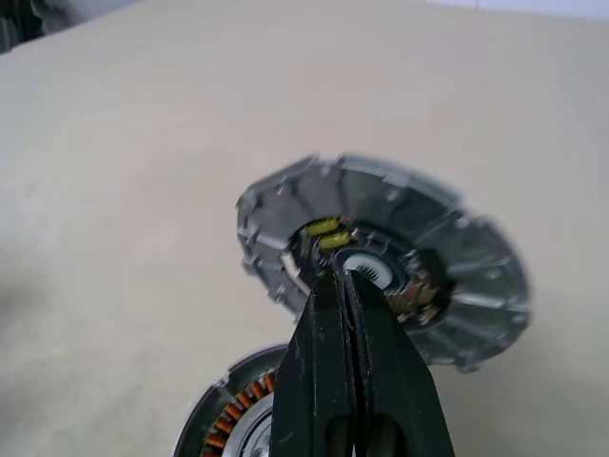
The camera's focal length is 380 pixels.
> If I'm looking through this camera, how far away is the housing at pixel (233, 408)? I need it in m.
0.139 m
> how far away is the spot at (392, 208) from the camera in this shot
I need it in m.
0.086 m
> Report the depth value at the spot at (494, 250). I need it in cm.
8.1 cm
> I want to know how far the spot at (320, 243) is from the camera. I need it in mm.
110 mm
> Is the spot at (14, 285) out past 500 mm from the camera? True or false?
false
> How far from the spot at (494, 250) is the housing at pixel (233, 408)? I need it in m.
0.109 m
